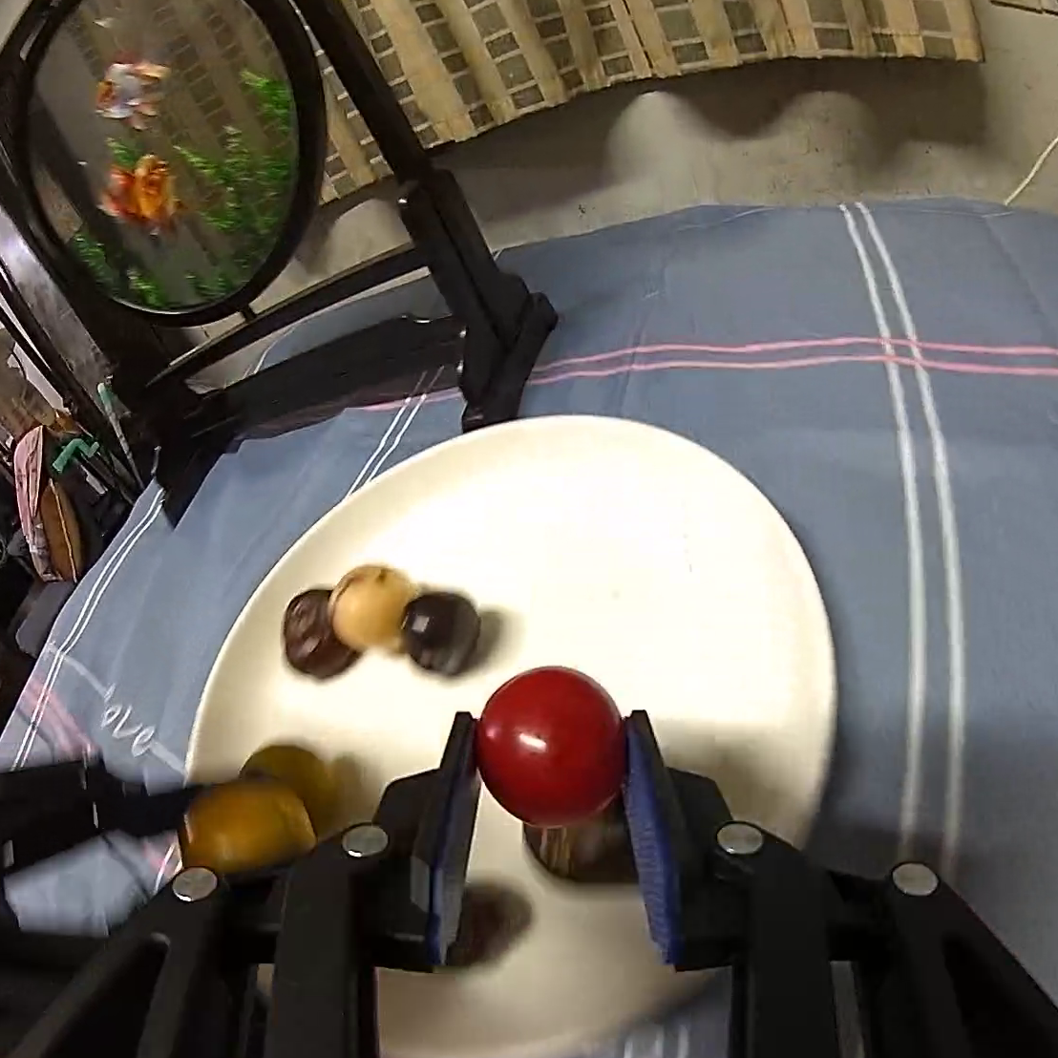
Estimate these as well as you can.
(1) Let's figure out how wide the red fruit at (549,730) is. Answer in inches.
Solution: 1.1 in
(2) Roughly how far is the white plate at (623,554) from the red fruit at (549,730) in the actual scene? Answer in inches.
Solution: 5.2 in
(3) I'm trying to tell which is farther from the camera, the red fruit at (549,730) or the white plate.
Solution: the white plate
